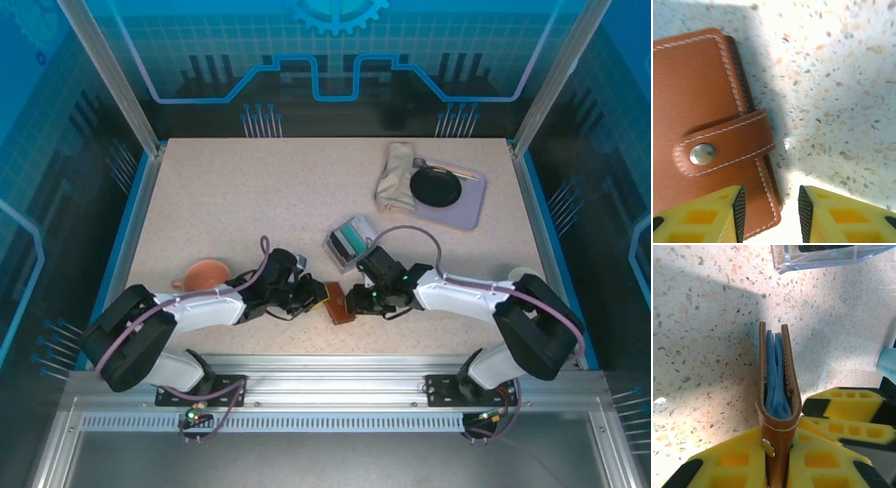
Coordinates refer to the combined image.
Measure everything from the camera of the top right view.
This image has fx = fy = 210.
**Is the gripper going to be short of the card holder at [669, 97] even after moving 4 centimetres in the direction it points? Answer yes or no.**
no

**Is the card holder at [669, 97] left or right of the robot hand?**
left

